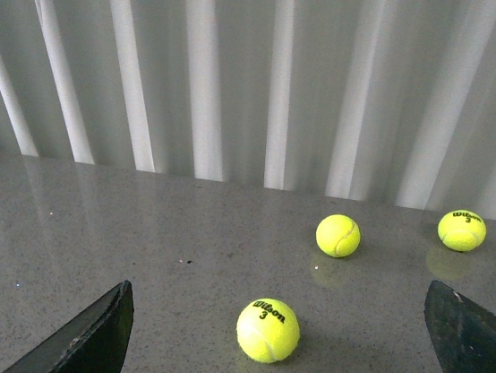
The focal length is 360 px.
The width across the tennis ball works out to 0.068 m.
